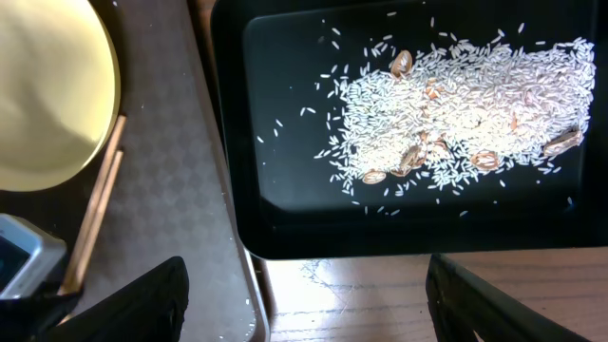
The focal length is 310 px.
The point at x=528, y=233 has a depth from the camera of 0.227m.
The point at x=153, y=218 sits 0.268m from the camera.
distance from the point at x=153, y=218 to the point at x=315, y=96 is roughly 0.174m
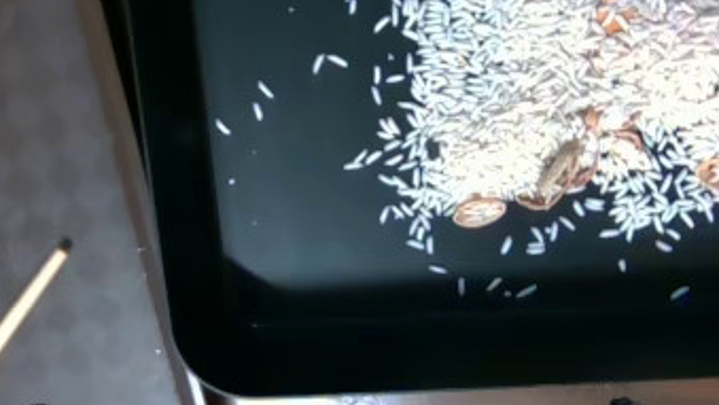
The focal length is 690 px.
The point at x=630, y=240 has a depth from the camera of 0.246m.
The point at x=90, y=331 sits 0.258m from the camera.
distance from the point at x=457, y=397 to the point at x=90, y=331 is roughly 0.143m
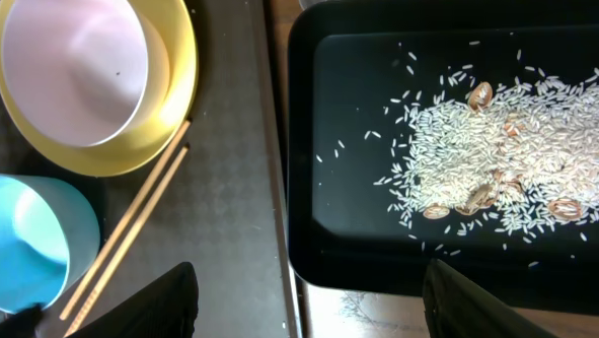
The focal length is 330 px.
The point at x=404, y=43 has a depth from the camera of 0.228m.
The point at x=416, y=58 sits 0.228m from the camera.
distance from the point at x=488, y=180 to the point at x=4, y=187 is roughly 0.392m
